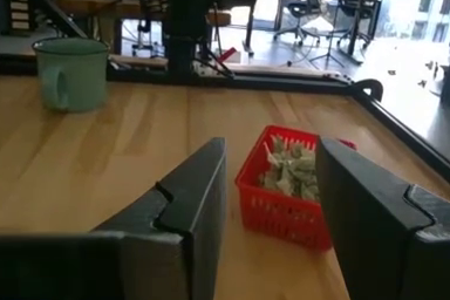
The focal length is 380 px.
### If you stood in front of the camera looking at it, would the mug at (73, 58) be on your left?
no

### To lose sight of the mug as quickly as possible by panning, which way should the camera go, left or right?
right

